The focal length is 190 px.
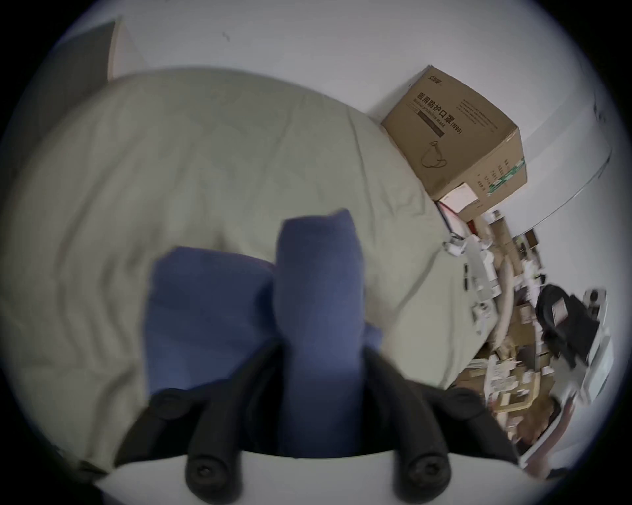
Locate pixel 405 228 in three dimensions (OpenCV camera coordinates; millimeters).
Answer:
(209, -58, 407)

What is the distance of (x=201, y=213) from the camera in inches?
7.93

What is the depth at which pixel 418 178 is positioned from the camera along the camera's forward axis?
0.69 metres

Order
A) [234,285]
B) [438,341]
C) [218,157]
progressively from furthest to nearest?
[438,341] > [218,157] > [234,285]

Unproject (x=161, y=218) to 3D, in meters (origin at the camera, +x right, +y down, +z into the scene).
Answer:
(-0.186, -0.042, 0.173)

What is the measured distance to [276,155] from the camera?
0.31 meters

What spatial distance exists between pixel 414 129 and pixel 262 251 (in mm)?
930

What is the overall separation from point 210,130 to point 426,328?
1.859 feet

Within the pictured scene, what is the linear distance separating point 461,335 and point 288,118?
2.404ft

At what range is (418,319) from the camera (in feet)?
0.99

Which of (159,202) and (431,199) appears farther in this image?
(431,199)

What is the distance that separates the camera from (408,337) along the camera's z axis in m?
0.27

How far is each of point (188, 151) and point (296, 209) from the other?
21.1cm

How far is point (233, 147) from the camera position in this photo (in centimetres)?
27.5

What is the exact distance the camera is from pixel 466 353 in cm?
34.8

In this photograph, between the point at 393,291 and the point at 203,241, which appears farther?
the point at 393,291

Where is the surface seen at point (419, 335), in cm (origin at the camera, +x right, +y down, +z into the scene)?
(18.6, 15.0, 28.5)

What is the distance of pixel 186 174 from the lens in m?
0.21

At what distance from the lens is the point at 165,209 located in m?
0.18

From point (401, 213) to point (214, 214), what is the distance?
41.1cm

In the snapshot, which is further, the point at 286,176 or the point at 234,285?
the point at 286,176

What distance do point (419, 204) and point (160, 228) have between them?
64.1 cm

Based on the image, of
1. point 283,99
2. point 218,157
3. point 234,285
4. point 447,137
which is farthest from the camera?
point 447,137
